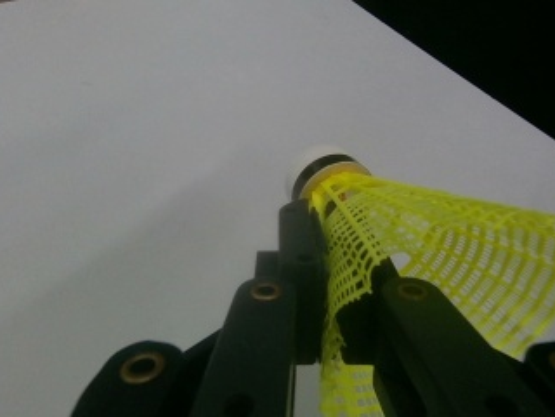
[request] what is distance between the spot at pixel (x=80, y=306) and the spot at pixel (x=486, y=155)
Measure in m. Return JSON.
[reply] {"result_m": 0.278}
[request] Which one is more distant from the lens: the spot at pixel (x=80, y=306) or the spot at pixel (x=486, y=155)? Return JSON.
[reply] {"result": "spot at pixel (x=486, y=155)"}
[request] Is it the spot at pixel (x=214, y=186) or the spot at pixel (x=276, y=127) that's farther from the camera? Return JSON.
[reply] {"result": "spot at pixel (x=276, y=127)"}
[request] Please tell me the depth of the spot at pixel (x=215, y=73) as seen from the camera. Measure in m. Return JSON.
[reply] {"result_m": 0.240}
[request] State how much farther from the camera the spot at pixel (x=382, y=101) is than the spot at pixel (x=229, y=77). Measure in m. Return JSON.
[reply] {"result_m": 0.036}
